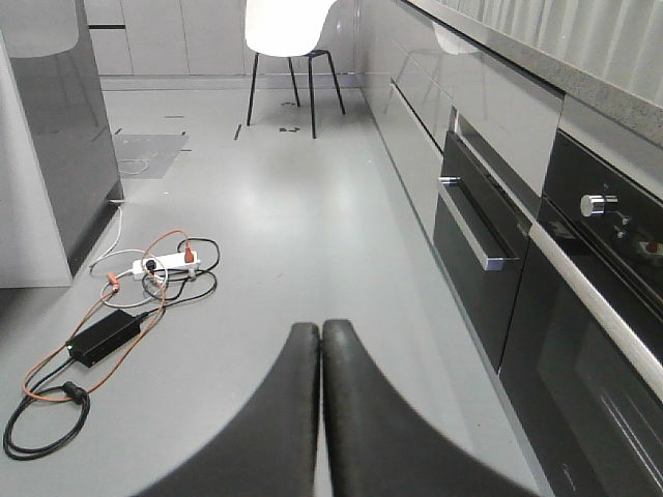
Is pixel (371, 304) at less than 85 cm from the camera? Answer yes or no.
No
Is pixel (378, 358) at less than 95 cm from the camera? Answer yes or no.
No
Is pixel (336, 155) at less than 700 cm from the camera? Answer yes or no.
Yes
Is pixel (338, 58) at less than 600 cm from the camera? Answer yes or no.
Yes
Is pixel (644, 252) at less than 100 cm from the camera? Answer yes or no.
Yes
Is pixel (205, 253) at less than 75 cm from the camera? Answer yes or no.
No
